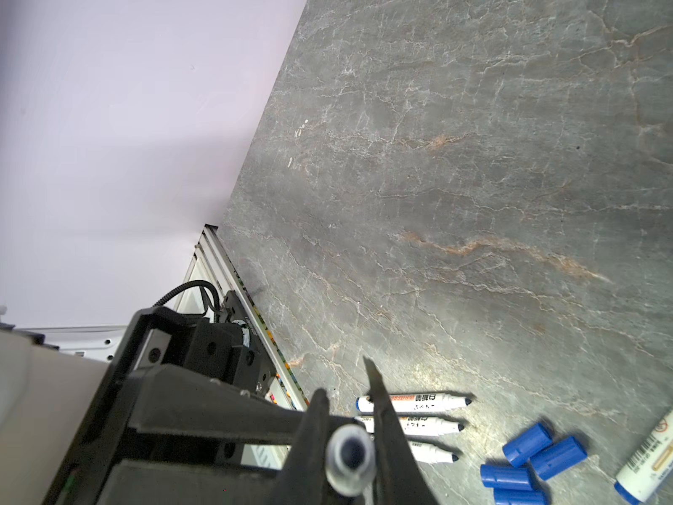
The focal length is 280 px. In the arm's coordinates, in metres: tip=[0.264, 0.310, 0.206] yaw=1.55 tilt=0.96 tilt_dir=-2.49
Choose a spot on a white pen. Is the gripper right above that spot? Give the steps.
White pen: at (423, 402)
Where the gripper would land: (500, 350)
Offset right in the image ~ -0.067 m
Offset up in the image ~ -0.046 m
Image right, in the arm's axes = (cos(yaw), sin(yaw)) = (cos(1.55), sin(1.55)) = (0.021, 1.000)
Image up, in the arm's axes = (-sin(yaw), cos(yaw)) = (-1.000, 0.021)
Move = offset right * image right + offset up * image up = -0.067 * (0.021, 1.000) + (-0.046) * (-1.000, 0.021) = (0.045, -0.068) m
Target = tip + move = (0.264, 0.310) + (0.045, -0.068) = (0.309, 0.242) m
Length of the move = sqrt(0.045**2 + (-0.068)**2) = 0.082 m
Lined up (within 0.02 m)? 0.082 >= 0.02, so no
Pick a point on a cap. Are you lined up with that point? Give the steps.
Cap: at (566, 453)
Where the gripper would land: (500, 350)
Offset right in the image ~ 0.036 m
Offset up in the image ~ -0.059 m
Image right, in the arm's axes = (cos(yaw), sin(yaw)) = (cos(1.55), sin(1.55)) = (0.021, 1.000)
Image up, in the arm's axes = (-sin(yaw), cos(yaw)) = (-1.000, 0.021)
Move = offset right * image right + offset up * image up = 0.036 * (0.021, 1.000) + (-0.059) * (-1.000, 0.021) = (0.060, 0.035) m
Target = tip + move = (0.264, 0.310) + (0.060, 0.035) = (0.324, 0.345) m
Length of the move = sqrt(0.060**2 + 0.035**2) = 0.069 m
Lined up (within 0.02 m)? 0.069 >= 0.02, so no
